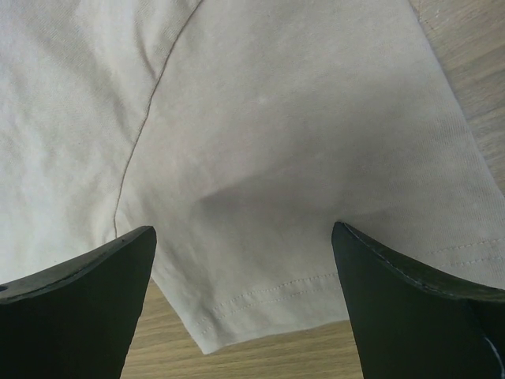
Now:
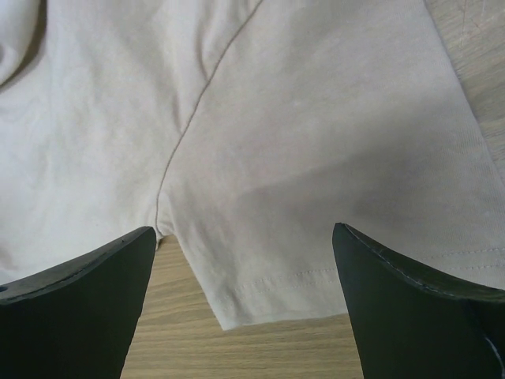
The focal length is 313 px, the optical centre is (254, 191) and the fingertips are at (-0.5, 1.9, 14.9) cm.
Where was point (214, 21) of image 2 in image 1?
[156, 11]
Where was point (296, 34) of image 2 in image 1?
[255, 19]
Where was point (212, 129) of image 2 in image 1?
[169, 135]
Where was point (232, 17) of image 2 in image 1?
[179, 4]
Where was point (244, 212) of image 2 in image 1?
[214, 224]
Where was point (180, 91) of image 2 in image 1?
[123, 95]
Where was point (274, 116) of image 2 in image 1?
[237, 116]
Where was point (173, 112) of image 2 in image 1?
[118, 120]
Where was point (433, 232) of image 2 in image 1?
[419, 229]
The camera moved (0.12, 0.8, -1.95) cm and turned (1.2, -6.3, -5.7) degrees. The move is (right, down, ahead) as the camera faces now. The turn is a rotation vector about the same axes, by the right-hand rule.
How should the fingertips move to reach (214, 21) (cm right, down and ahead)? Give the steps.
Same point in image 1: (156, 11)
Lens distortion: small
Without the rotation = (156, 11) rotated by (-1.2, 6.3, 5.7) degrees = (211, 17)
Disparity in y = 17 - 21 = -4 px, too small to triangulate
Estimated depth: about 16.8 cm
Right of the camera = (x - centre x) * depth / focal length = (214 - 254) * 16.8 / 313 = -2.1 cm
Down from the camera = (y - centre y) * depth / focal length = (21 - 191) * 16.8 / 313 = -9.1 cm
From the fingertips = (right, down, depth) - fingertips = (-2.1, -9.1, 16.8) - (-0.5, 1.9, 14.9) = (-1.6, -11.0, 1.9) cm
Between the fingers? no
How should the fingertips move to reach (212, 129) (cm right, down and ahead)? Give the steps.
Same point in image 1: (169, 135)
Lens distortion: small
Without the rotation = (169, 135) rotated by (-1.2, 6.3, 5.7) degrees = (211, 137)
Disparity in y = 137 - 129 = 8 px, too small to triangulate
Estimated depth: about 18.6 cm
Right of the camera = (x - centre x) * depth / focal length = (212 - 254) * 18.6 / 313 = -2.5 cm
Down from the camera = (y - centre y) * depth / focal length = (129 - 191) * 18.6 / 313 = -3.7 cm
From the fingertips = (right, down, depth) - fingertips = (-2.5, -3.7, 18.6) - (-0.5, 1.9, 14.9) = (-2.0, -5.6, 3.7) cm
Between the fingers? no
